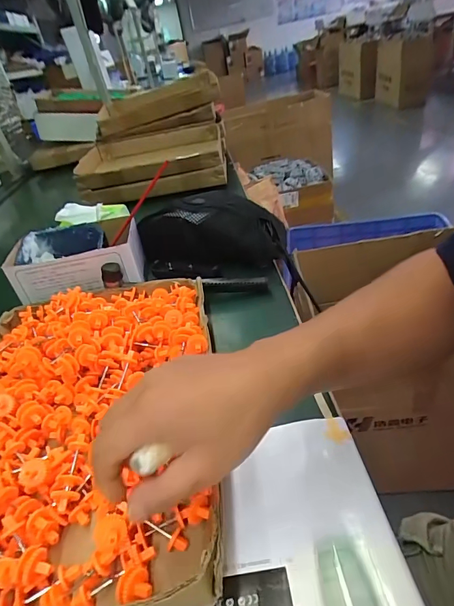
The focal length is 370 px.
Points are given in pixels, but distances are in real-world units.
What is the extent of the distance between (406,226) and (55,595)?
156.7 centimetres

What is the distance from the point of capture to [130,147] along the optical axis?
42.98 inches

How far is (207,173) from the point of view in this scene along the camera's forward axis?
0.889 meters

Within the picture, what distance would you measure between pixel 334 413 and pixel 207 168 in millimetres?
694

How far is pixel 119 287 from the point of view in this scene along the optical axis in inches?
20.81

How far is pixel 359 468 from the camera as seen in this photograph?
312 millimetres

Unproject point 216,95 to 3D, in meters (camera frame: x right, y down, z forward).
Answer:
(-0.031, -0.633, 1.134)

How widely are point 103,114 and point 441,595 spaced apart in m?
1.290

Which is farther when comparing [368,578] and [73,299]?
[73,299]

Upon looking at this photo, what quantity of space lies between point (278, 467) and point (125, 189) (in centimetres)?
77.2

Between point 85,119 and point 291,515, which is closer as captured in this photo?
point 291,515

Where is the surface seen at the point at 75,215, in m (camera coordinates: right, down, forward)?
(-0.301, -0.175, 0.739)

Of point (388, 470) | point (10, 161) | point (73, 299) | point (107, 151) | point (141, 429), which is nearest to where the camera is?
point (141, 429)

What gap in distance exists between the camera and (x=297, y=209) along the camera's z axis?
185.6cm

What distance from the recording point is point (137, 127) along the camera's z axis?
1.091 m

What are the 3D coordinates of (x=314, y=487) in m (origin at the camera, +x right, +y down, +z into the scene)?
(0.072, 0.153, 0.308)

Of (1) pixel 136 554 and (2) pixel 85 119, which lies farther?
(2) pixel 85 119

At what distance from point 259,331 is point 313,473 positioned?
0.668 feet

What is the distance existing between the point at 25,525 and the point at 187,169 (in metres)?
0.775

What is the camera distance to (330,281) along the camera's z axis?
1012 millimetres

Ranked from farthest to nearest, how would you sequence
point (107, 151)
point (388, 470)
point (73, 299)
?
point (107, 151) > point (388, 470) > point (73, 299)

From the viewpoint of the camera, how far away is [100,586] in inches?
10.29

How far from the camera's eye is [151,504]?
0.229 m
